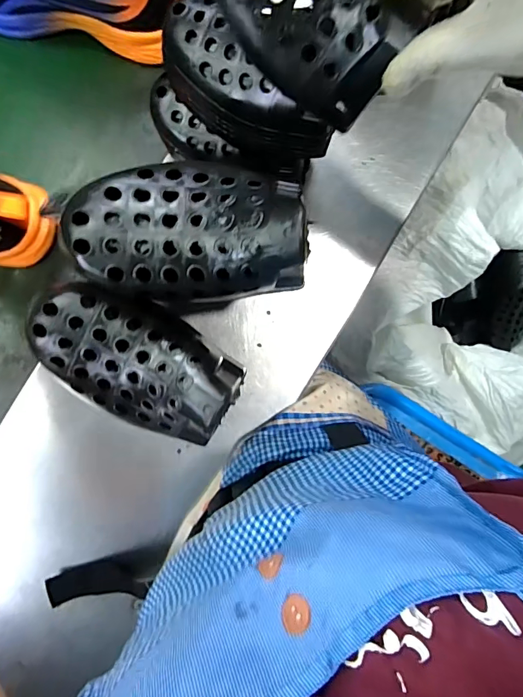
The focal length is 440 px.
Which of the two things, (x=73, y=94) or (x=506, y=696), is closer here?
(x=506, y=696)

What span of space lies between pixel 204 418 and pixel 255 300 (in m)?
0.194

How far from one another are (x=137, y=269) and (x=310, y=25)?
0.163m

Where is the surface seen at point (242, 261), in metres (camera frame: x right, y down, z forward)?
(-0.011, -0.049, 0.245)

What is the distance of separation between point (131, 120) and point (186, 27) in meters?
0.172

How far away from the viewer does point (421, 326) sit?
2.348 ft

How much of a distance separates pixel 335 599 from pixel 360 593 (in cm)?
1.4

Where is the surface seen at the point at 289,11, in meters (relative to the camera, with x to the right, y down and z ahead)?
(0.015, -0.182, 0.237)

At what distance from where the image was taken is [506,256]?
76.7 cm

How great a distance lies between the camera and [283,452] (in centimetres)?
40.8

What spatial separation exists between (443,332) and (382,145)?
1.276ft

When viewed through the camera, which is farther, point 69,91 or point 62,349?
point 69,91

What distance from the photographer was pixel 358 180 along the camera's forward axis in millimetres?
453

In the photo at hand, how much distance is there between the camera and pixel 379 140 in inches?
17.90

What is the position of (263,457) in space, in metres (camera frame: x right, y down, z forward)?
(0.002, 0.101, 0.409)

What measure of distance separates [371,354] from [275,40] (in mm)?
481

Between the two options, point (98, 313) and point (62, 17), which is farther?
point (62, 17)

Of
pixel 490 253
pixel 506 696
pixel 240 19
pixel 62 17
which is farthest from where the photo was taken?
pixel 490 253

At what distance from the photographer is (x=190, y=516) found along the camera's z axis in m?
0.431

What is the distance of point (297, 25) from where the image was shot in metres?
0.239

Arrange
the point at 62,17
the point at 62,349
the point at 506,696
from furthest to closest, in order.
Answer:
the point at 62,17 → the point at 62,349 → the point at 506,696

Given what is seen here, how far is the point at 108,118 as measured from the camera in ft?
1.489

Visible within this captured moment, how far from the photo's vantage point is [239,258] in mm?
243
